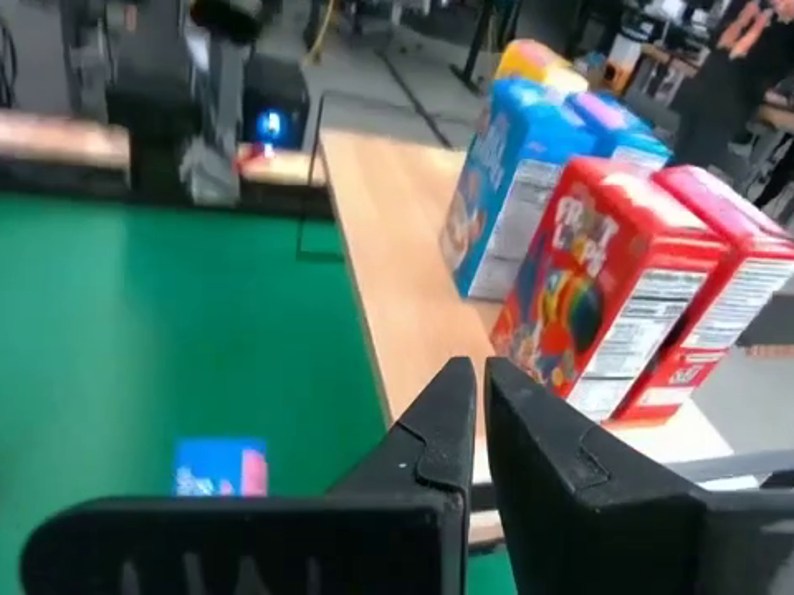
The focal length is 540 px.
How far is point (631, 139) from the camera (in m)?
0.31
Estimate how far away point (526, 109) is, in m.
0.30
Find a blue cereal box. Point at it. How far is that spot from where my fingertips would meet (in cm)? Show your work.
Where the fingertips would meet: pixel (488, 389), depth ≈ 10.9 cm
Blue cereal box: pixel (531, 134), depth ≈ 28.9 cm
Forward = object depth - fingertip depth = 28.9 - 10.9 = 18.0 cm
Right of the fingertips ≈ 4.1 cm
Down from the fingertips ≈ -10.6 cm
Distance = √(forward² + right² + down²) = √(18.0² + 4.1² + (-10.6)²) = 21.3 cm
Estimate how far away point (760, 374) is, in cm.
215.8
